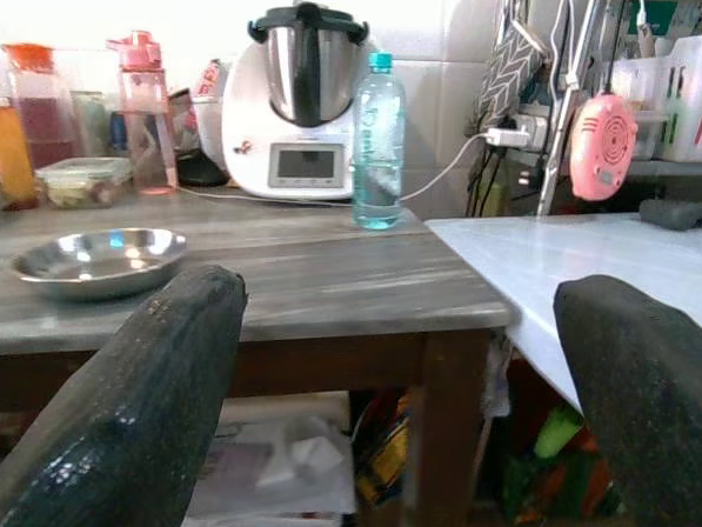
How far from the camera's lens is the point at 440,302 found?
43.7cm

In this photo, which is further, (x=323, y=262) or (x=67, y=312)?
(x=323, y=262)

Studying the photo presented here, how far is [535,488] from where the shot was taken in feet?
3.118

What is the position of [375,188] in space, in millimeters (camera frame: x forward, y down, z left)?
(640, -101, -33)

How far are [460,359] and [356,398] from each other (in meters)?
0.659

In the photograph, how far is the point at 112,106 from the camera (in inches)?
37.38

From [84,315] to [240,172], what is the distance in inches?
16.36

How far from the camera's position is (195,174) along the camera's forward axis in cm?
91.3

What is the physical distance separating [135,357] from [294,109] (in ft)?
2.569

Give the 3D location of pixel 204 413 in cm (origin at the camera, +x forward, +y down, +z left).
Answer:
(7.7, 2.4, 2.4)

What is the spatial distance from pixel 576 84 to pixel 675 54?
0.708 feet

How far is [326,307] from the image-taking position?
1.392 feet

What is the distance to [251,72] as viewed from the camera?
2.764 feet

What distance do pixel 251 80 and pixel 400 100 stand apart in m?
0.353

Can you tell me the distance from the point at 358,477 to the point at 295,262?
0.686m

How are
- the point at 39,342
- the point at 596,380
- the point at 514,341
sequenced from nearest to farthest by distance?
the point at 596,380
the point at 39,342
the point at 514,341

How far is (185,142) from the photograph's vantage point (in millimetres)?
921

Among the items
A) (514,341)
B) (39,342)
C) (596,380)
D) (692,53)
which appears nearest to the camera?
(596,380)

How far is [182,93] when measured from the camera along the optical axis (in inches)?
36.09

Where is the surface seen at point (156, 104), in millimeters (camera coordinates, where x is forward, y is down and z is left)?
(827, -276, 336)

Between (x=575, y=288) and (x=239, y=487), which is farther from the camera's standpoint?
(x=239, y=487)

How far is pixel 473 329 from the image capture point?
0.424 meters

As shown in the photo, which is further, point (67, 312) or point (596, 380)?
point (67, 312)
